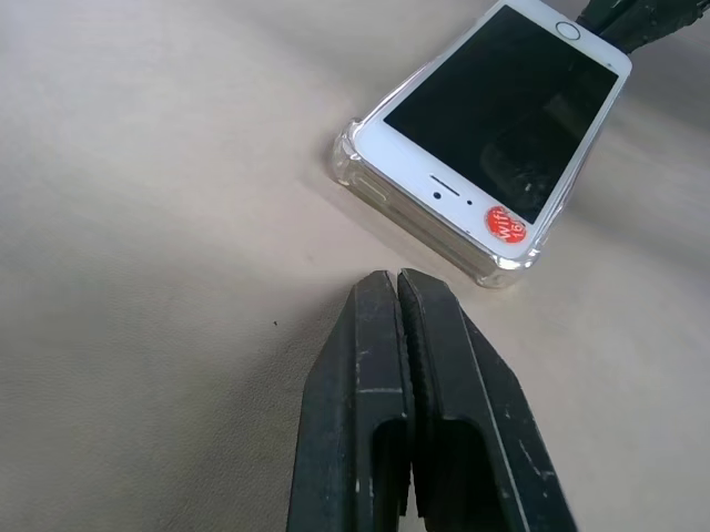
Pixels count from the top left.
**Question:** Which object has the greater depth, pixel <570, 416> or pixel <620, 27>?
**Answer:** pixel <620, 27>

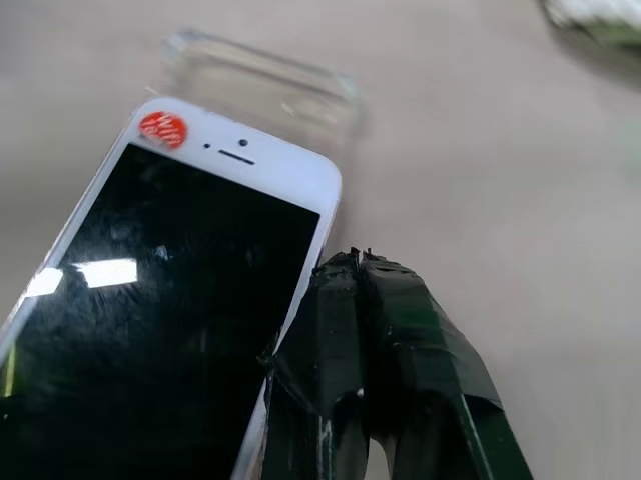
**Question:** Which object has the greater depth, pixel <135, 346> or pixel <371, 321>?
**Answer:** pixel <135, 346>

